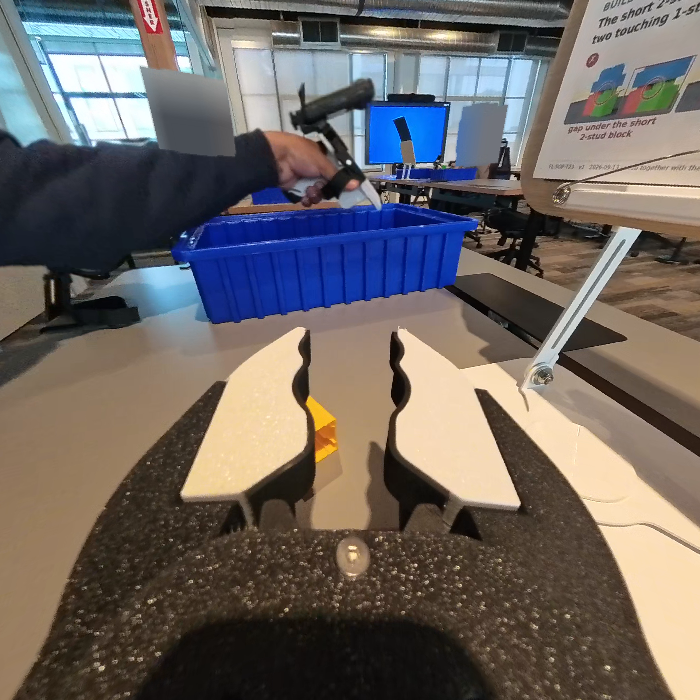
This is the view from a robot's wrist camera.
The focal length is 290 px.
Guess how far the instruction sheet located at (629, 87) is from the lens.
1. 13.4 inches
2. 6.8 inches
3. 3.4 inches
2. 6.8 inches
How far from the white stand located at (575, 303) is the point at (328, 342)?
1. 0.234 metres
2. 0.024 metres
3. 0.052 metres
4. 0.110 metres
1. 0.234 metres
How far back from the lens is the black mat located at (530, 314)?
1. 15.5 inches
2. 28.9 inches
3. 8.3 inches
1. 15.5 inches
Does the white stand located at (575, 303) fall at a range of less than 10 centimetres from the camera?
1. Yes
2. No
2. No
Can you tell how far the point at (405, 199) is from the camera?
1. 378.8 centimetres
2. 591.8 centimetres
1. 378.8 centimetres
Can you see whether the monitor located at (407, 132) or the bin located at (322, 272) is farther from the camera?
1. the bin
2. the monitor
2. the monitor
